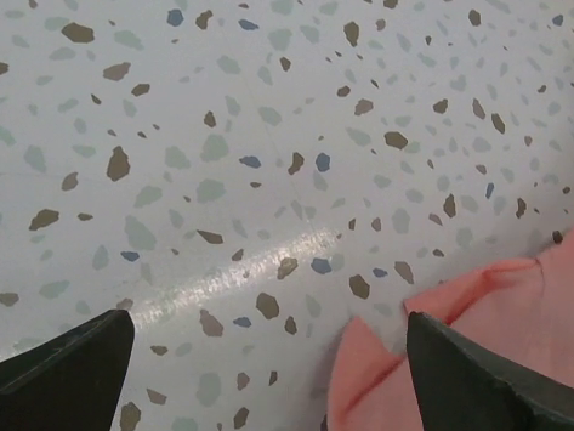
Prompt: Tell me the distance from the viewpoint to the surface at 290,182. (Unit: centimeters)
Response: 35.4 centimeters

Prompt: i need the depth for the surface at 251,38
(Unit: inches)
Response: 15.1 inches

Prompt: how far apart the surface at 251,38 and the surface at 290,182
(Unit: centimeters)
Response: 12.4 centimeters

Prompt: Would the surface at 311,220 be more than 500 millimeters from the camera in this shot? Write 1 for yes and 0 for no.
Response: 0

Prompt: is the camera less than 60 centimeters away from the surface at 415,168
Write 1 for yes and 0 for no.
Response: 1

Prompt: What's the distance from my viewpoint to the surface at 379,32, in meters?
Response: 0.425 meters

